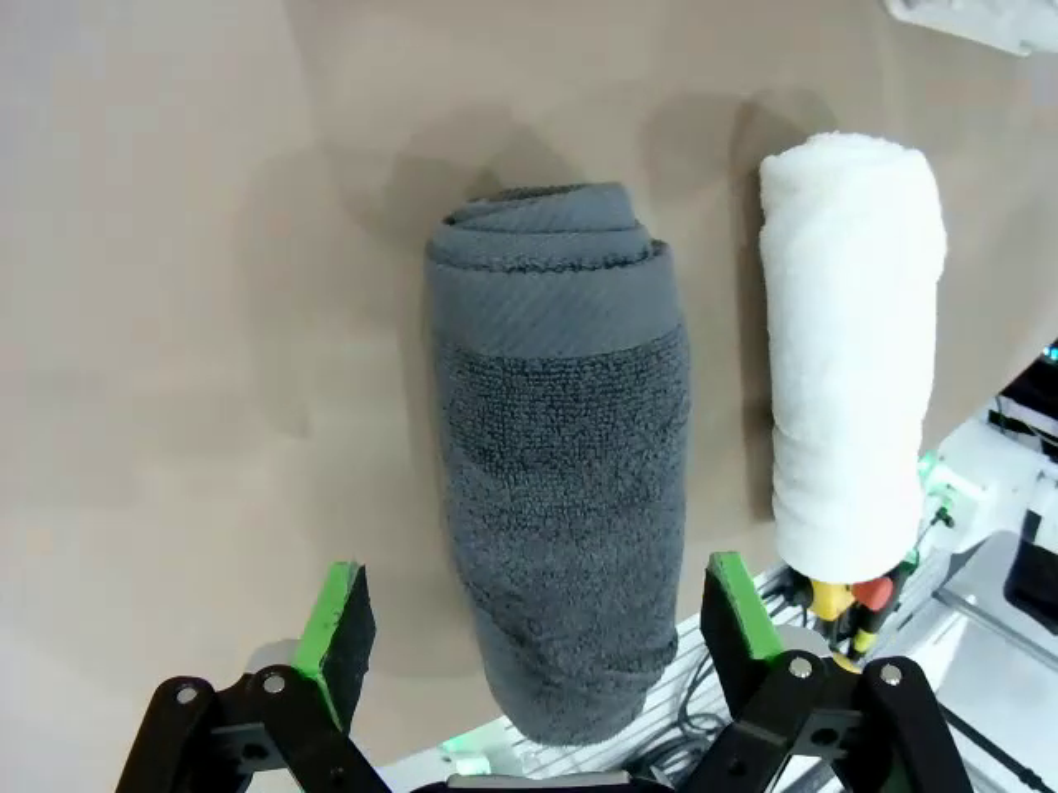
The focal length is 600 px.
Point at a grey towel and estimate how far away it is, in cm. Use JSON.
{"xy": [562, 448], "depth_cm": 15.6}
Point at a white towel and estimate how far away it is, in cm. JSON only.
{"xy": [852, 347], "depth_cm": 22.2}
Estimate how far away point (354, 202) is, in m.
0.180
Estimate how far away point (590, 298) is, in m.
0.143
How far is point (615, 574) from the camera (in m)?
0.180
